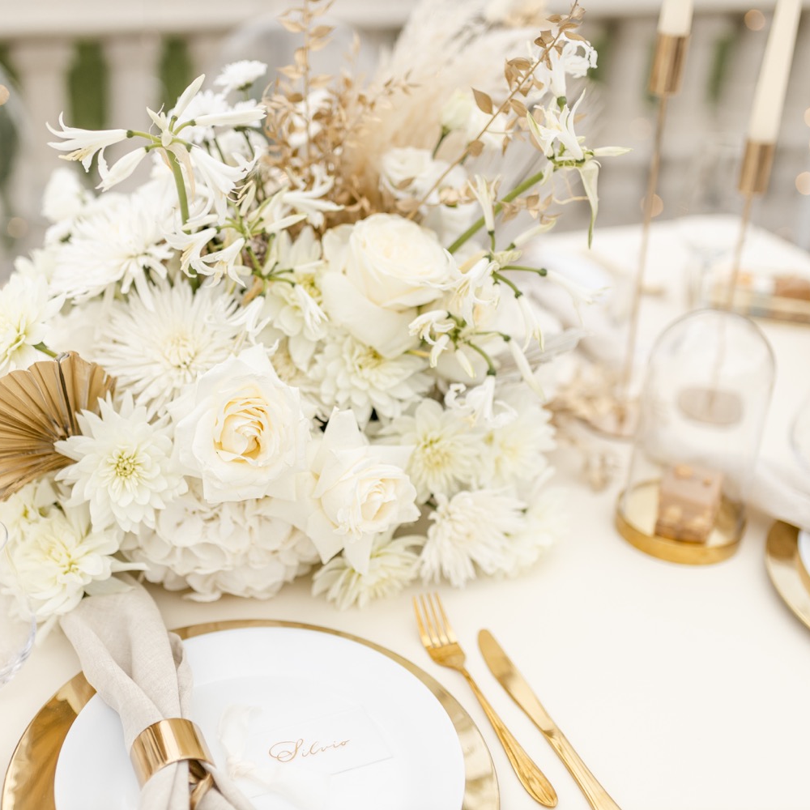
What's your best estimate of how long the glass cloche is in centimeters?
Approximately 19.1 cm.
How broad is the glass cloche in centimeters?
Approximately 9.2 cm.
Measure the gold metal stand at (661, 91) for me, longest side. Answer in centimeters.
Approximately 31.4 cm.
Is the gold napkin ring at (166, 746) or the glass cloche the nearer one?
The gold napkin ring.
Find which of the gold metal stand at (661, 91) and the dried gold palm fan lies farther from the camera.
The gold metal stand.
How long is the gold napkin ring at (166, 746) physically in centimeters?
Approximately 4.1 cm.
